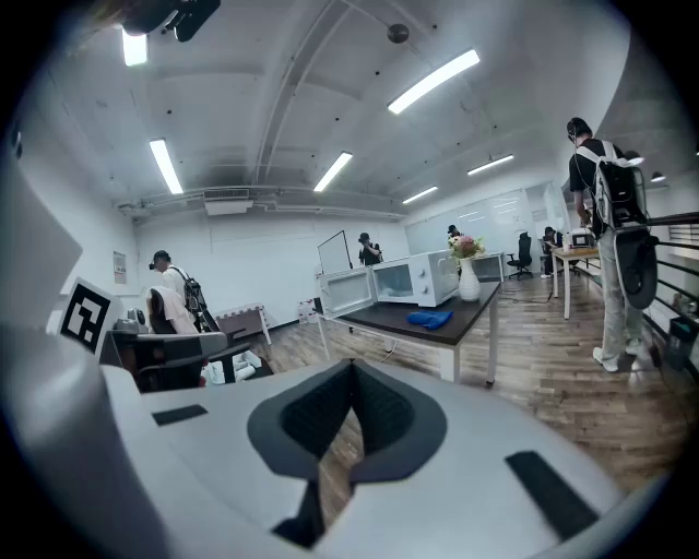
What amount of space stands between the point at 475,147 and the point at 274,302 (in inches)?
259.97

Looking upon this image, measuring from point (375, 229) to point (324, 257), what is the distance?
9.136ft

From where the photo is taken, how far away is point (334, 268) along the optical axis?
322.5 centimetres

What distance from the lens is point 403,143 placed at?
10.306ft

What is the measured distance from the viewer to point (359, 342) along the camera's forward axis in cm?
229.7

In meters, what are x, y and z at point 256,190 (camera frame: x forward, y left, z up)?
(3.027, 2.106, 1.922)

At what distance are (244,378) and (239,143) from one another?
3.345m

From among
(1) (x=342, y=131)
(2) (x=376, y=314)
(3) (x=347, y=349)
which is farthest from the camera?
(1) (x=342, y=131)

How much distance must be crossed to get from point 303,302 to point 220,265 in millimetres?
2127

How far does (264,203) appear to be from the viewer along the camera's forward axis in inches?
127.68

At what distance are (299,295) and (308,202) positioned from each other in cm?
238.8

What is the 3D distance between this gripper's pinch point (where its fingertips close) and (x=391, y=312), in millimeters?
741

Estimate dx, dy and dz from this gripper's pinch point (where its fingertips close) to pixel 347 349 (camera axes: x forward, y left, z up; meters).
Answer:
(2.024, 0.065, -0.912)

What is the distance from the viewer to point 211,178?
247.2 cm

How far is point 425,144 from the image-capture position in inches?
126.35

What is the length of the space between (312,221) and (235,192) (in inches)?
83.04

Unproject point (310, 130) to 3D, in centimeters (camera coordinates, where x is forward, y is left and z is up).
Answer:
(235.4, 77.3, 271.1)

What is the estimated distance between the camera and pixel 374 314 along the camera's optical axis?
839 millimetres

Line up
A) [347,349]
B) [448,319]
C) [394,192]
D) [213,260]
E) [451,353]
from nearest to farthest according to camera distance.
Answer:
1. [451,353]
2. [448,319]
3. [347,349]
4. [213,260]
5. [394,192]

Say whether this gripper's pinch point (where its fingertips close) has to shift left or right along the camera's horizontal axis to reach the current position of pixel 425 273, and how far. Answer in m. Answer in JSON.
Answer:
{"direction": "right", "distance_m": 0.330}

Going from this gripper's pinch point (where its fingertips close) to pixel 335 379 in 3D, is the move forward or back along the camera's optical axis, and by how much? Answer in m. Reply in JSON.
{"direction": "back", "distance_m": 0.021}

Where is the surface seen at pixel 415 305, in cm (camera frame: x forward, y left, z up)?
(83.1, -32.9, -13.9)

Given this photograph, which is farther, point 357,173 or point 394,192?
point 394,192

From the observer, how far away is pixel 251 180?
2998 mm

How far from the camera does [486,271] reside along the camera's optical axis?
3.883m

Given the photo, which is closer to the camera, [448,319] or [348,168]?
[448,319]

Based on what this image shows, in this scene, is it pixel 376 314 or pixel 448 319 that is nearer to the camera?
pixel 448 319
